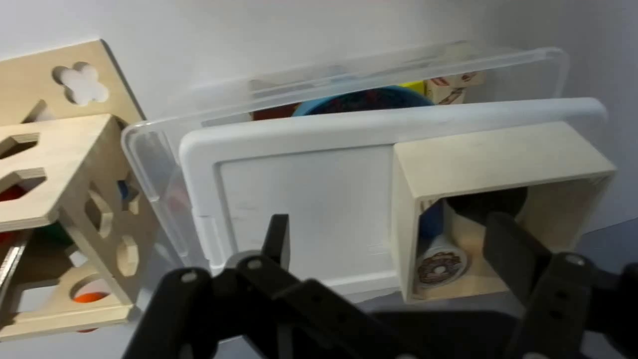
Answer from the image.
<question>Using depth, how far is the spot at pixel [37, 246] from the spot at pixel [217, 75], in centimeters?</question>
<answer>27.8cm or so.</answer>
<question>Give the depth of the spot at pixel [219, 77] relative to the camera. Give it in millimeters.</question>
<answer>Depth: 352mm.</answer>
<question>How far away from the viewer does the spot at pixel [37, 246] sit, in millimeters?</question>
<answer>401mm, roughly.</answer>
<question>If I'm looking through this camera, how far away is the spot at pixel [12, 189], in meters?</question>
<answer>It's roughly 0.295m from the lens.</answer>
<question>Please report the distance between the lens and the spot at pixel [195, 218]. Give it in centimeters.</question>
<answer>Maybe 30.1cm.</answer>
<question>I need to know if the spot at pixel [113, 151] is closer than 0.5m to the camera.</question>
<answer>yes</answer>
